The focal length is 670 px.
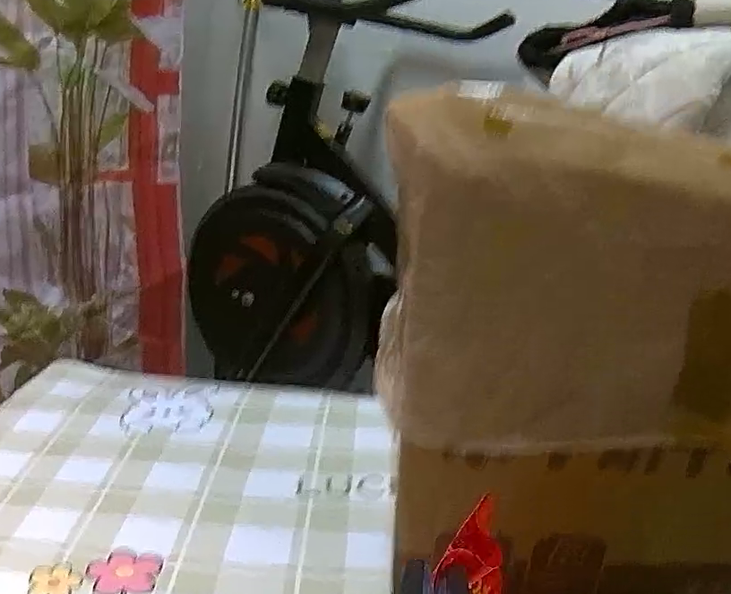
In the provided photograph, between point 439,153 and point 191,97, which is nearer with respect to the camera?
point 439,153

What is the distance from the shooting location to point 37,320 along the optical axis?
3.007ft

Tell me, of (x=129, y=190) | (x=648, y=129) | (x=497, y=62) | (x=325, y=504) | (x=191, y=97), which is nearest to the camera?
(x=648, y=129)

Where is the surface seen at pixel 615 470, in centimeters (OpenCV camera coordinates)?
(10.6, 7.2, 26.2)

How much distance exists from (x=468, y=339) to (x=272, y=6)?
3.100ft

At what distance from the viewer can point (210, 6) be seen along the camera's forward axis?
59.59 inches

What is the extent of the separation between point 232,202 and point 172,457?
3.341 ft

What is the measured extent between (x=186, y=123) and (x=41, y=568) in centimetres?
138.6

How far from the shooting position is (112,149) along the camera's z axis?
98.1 cm

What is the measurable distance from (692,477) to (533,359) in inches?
3.74

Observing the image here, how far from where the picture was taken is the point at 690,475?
26.0cm

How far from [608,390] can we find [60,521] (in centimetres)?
31.2

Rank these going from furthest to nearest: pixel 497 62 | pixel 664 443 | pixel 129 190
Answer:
pixel 497 62 → pixel 129 190 → pixel 664 443

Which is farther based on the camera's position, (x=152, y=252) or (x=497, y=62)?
(x=497, y=62)

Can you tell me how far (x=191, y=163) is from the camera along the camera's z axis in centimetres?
157.9

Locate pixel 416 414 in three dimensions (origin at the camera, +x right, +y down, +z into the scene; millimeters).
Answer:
(20, 47, 263)

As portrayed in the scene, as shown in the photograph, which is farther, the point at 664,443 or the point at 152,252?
the point at 152,252

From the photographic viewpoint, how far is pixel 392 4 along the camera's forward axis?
0.941 metres

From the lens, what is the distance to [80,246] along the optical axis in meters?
0.966

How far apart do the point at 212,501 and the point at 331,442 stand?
0.337 ft

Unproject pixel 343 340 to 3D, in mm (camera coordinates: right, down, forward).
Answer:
(-44, 87, 1335)

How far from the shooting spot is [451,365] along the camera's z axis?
25.5cm

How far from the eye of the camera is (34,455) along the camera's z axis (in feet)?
1.378
